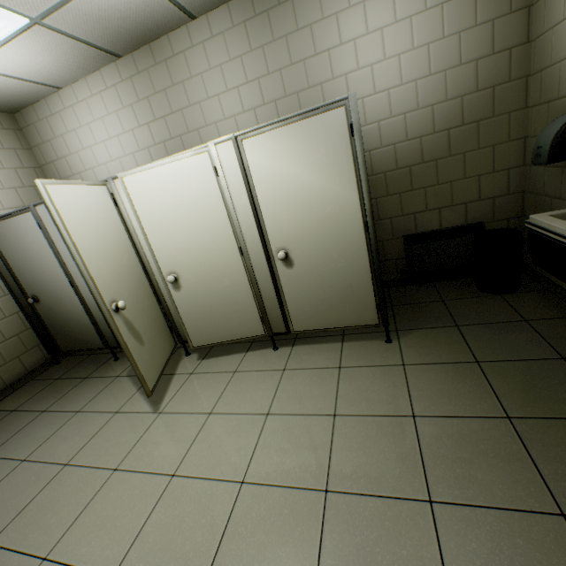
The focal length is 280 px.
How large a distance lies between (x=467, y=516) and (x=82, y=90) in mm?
5308

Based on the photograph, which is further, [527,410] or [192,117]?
[192,117]

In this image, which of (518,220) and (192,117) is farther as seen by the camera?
(192,117)

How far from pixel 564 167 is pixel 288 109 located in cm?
251

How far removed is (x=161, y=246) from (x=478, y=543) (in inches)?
109

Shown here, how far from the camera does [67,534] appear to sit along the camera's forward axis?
1639 millimetres

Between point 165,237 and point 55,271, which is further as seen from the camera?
point 55,271

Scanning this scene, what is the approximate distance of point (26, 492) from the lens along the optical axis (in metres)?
2.00

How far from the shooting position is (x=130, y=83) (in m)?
3.37

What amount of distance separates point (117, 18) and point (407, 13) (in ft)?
8.65

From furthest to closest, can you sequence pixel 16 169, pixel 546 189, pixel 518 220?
pixel 16 169 → pixel 518 220 → pixel 546 189

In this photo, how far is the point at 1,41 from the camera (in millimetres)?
2518

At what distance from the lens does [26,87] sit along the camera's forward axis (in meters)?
3.33

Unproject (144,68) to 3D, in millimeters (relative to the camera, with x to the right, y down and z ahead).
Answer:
(-1595, -2472, 3262)

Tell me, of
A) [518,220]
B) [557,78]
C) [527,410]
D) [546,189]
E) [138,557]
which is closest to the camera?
[138,557]

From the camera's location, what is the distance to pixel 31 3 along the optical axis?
220cm

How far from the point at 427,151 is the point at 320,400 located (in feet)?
8.67

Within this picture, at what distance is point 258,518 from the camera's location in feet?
4.79

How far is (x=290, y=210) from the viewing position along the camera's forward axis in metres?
2.29

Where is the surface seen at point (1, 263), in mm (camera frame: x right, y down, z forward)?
(-3384, -239, 3400)

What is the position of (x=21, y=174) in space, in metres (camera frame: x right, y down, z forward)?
(-3.60, -1.49, 3.90)

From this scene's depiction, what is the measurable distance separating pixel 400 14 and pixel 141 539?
4320 mm

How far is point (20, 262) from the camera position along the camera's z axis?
3.31 meters
